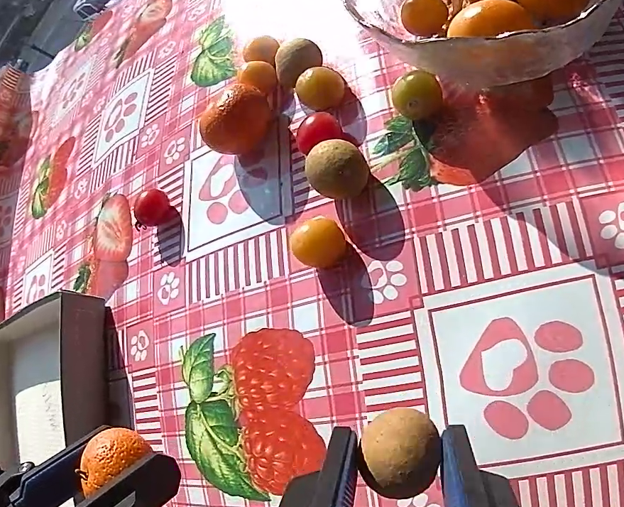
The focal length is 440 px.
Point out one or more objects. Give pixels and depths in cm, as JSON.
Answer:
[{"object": "brown longan", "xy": [400, 454], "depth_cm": 10.1}]

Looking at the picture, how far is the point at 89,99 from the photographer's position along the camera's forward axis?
0.395 metres

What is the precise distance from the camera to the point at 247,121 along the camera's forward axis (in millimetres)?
211

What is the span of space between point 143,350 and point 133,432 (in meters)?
0.103

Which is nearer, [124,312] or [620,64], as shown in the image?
[620,64]

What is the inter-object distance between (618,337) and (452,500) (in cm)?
8.8

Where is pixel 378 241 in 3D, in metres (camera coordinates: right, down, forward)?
(0.027, -0.005, 0.180)

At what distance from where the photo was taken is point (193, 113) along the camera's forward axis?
0.276 meters

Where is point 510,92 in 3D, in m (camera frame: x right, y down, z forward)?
(0.082, -0.074, 0.169)

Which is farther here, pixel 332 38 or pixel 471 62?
pixel 332 38

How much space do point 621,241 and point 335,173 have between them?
0.374 ft

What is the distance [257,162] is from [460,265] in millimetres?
123

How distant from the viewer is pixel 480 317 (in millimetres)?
150

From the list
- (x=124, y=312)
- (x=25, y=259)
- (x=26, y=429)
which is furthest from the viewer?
(x=25, y=259)

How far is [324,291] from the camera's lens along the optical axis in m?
0.188

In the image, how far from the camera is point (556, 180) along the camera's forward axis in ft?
0.487

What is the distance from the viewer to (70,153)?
1.248ft

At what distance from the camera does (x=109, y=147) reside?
32.7 cm
